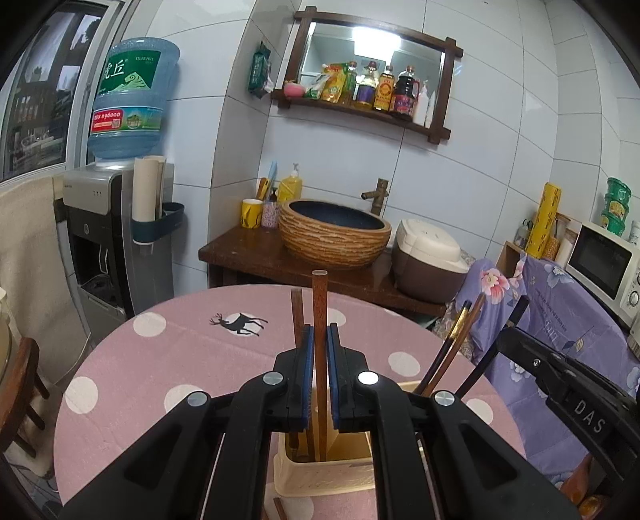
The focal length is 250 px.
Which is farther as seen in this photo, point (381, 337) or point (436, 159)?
point (436, 159)

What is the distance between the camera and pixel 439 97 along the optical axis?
2.521 feet

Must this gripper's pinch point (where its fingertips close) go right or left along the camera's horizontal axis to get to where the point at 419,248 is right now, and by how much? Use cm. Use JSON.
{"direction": "right", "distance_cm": 26.3}

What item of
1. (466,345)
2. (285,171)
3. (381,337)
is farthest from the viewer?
(285,171)

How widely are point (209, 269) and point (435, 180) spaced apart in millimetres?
998

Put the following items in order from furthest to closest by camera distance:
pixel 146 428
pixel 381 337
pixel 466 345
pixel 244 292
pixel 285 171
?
pixel 285 171
pixel 466 345
pixel 244 292
pixel 381 337
pixel 146 428

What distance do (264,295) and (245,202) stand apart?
20.18 inches

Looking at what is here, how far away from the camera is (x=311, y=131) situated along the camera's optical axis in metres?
0.938

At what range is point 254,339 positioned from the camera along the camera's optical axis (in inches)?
16.62

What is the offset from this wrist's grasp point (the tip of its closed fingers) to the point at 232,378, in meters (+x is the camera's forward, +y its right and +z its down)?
(0.202, -0.135, 0.134)

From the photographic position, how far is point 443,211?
100.9cm

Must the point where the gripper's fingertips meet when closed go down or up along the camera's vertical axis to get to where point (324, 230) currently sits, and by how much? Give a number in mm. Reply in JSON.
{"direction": "up", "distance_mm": 138}

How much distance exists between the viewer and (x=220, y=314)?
46.0cm

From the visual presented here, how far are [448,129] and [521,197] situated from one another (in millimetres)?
527

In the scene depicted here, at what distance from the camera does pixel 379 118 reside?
828mm

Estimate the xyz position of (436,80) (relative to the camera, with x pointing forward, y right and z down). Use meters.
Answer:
(0.761, 0.517, -0.837)

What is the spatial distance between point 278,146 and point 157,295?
79.0 cm

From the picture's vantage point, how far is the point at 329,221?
0.960 metres

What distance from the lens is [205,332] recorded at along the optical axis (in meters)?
0.404

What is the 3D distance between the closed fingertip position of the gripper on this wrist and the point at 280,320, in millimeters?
374

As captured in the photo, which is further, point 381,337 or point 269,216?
point 269,216

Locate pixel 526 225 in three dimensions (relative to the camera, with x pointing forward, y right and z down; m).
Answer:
(0.904, 1.045, -0.216)

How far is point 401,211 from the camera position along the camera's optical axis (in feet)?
3.401

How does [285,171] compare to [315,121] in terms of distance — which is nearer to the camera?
[315,121]

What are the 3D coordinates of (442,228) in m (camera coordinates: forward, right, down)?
(1.041, 0.572, -0.186)

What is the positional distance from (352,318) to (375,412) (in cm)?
48.8

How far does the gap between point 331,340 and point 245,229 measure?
2.965 feet
